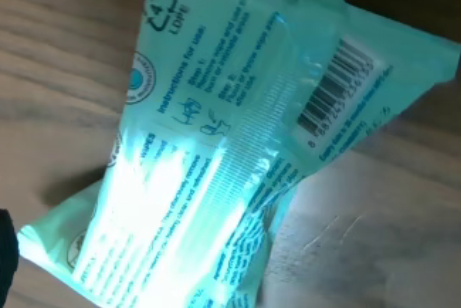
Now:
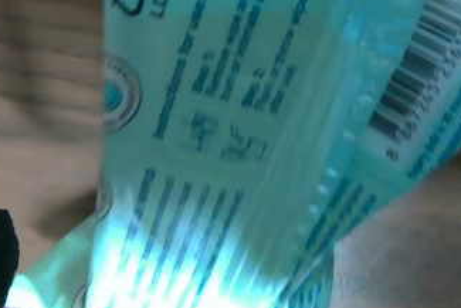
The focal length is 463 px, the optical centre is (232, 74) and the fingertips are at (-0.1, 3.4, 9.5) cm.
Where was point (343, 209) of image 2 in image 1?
[276, 178]
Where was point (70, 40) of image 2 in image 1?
[99, 49]
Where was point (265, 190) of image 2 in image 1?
[227, 158]
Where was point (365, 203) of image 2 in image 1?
[290, 175]
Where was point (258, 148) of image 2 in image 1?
[225, 128]
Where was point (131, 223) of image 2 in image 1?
[132, 171]
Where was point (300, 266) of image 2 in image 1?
[243, 218]
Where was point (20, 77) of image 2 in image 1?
[56, 72]
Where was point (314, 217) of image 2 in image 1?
[256, 182]
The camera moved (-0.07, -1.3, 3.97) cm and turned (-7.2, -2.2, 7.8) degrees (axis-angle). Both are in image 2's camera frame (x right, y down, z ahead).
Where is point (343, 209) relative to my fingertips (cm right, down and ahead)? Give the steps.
Match in image 1: (276, 178)
Lens distortion: small
Corrected for the turn = (276, 178) rotated by (7.2, 2.2, -7.8) degrees = (303, 111)
Disparity in y = 111 − 209 = -98 px
Pixels from centre = 111 − 74 = 37 px
Depth = (focal length × move down − pixels from centre × move ahead) / disparity = (463 × (-1.3) − 37 × 3.97) / (-98) = (-601.9 − 146.89) / (-98) = -748.79 / (-98) = 7.6 cm
Right of the camera = (x − centre x) × depth / focal length = (343 − 232) × 7.6 / 463 = 1.8 cm
Down from the camera = (y − centre y) × depth / focal length = (209 − 74) × 7.6 / 463 = 2.2 cm
Offset = (right, down, depth) − fingertips = (1.8, 2.2, 7.6) − (-0.1, 3.4, 9.5) = (1.9, -1.2, -1.9) cm
Between the fingers? no
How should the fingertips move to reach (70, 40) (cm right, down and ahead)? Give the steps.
Match in image 1: (99, 49)
Lens distortion: small
Corrected for the turn = (99, 49) rotated by (7.2, 2.2, -7.8) degrees = (110, 8)
Disparity in x = 110 − 70 = 40 px
Pixels from centre = 110 − 232 = -122 px
Depth = (focal length × move right − pixels from centre × move ahead) / disparity = (463 × (-0.07) − (-122) × 3.97) / 40 = (-32.41 − (-484.34)) / 40 = 451.93 / 40 = 11.3 cm
Right of the camera = (x − centre x) × depth / focal length = (70 − 232) × 11.3 / 463 = -4.0 cm
Down from the camera = (y − centre y) × depth / focal length = (40 − 74) × 11.3 / 463 = -0.8 cm
Offset = (right, down, depth) − fingertips = (-4.0, -0.8, 11.3) − (-0.1, 3.4, 9.5) = (-3.9, -4.2, 1.8) cm
Between the fingers? no
